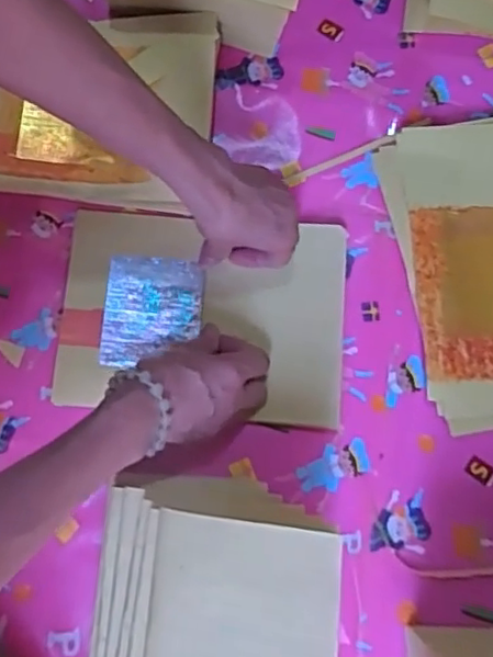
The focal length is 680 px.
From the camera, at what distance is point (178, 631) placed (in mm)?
468

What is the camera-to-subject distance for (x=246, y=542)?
46.4cm

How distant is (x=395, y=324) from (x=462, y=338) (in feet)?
0.174

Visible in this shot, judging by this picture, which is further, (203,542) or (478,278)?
(478,278)

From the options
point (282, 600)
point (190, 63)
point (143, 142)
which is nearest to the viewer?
point (143, 142)

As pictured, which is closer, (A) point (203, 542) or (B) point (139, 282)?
(A) point (203, 542)

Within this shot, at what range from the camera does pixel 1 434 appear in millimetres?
579

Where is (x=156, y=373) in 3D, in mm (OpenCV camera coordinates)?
(-62, 26, 483)

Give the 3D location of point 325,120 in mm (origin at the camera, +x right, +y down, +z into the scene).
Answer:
(71, -187, 589)

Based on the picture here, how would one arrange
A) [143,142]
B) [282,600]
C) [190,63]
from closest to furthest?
[143,142], [282,600], [190,63]

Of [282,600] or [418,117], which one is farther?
[418,117]

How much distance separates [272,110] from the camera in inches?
23.21

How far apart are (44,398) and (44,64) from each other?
0.309 m

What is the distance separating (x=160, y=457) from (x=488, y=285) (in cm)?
30.2

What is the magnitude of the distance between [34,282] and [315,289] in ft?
0.783

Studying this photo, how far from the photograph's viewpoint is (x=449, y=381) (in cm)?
58.5

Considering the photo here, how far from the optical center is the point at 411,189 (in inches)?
23.09

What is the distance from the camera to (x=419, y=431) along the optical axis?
0.598 meters

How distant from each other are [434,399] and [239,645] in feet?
0.775

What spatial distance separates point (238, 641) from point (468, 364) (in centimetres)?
27.0

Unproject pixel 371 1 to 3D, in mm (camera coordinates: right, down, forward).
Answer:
(118, -303, 590)

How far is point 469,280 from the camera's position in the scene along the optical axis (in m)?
0.588

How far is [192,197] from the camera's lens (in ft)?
1.489
